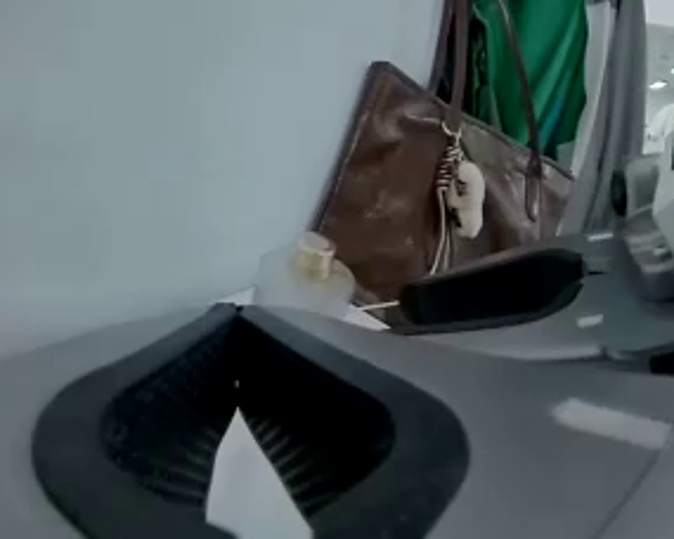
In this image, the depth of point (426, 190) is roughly 38 centimeters.
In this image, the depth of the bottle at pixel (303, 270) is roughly 24 centimeters.
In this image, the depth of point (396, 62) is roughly 38 centimeters.
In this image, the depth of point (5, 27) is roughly 9 centimeters.
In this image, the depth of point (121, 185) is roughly 19 centimeters.
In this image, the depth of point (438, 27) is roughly 39 centimeters.
